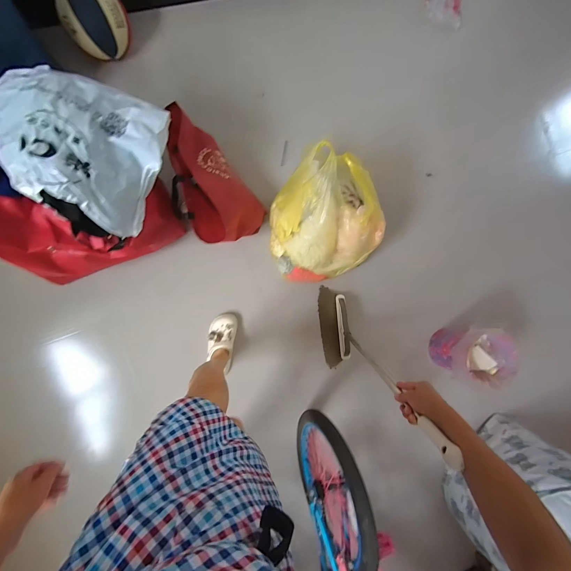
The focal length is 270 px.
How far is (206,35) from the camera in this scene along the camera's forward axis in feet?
3.56

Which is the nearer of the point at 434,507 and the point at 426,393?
the point at 426,393

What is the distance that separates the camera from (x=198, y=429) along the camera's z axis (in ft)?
1.71

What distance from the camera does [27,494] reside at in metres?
0.39

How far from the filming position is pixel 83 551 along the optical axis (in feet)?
1.12

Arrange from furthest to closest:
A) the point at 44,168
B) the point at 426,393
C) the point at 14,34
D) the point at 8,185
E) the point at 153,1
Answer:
the point at 153,1, the point at 14,34, the point at 8,185, the point at 44,168, the point at 426,393

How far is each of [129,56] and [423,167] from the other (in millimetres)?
1360

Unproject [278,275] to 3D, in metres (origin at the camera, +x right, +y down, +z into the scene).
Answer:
(-0.034, -0.049, 1.271)

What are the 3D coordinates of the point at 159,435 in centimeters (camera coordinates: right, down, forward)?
(-23.6, 27.9, 49.9)

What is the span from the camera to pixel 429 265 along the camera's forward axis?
1.30 metres

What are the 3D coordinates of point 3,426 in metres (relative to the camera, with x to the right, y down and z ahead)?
(-1.411, 0.707, 1.338)

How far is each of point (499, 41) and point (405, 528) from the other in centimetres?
266.7

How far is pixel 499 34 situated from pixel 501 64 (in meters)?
0.15

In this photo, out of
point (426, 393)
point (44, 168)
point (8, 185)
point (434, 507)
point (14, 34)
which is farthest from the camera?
point (434, 507)

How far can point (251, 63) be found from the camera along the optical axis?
1.14 meters

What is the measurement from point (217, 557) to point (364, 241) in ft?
3.11

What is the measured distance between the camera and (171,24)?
1032 millimetres

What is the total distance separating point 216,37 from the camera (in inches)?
43.10

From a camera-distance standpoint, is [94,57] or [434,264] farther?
[434,264]

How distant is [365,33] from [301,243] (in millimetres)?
1095

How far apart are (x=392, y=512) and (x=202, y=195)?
1798mm

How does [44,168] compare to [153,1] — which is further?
[153,1]

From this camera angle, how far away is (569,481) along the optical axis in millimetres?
916
